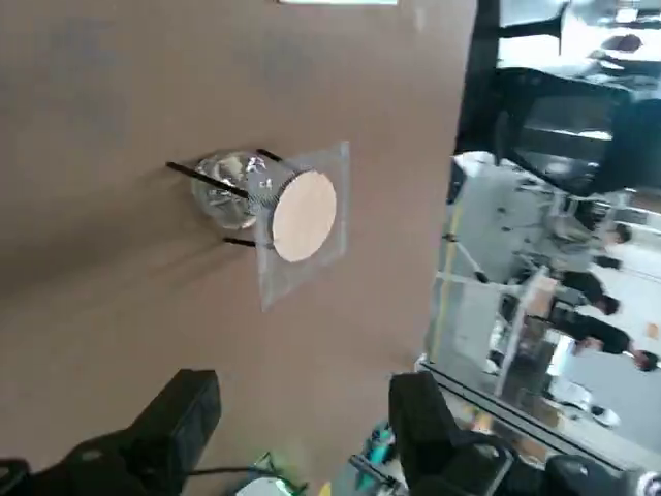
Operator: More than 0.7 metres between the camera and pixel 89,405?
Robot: no
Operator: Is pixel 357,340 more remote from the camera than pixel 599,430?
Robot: no
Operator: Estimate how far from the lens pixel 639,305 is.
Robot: 4.86 metres
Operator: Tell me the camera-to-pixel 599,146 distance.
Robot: 1.57 metres
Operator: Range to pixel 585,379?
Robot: 4.44 metres
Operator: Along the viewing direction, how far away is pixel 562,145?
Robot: 1.64 metres
